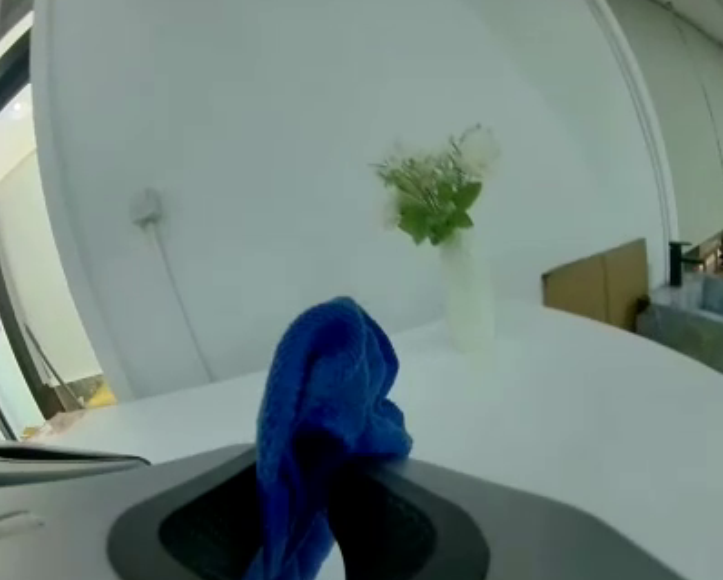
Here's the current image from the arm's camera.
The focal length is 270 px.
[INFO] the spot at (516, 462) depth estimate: 21 cm.
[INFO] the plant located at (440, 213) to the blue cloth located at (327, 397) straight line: 32 cm.
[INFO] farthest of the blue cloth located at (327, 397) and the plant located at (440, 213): The plant.
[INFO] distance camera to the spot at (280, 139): 64 cm.
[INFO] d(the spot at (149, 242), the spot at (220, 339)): 35 cm.
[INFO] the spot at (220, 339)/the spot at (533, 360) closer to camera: The spot at (533, 360).
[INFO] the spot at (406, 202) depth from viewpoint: 35 cm.
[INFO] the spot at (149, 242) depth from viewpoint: 62 cm.
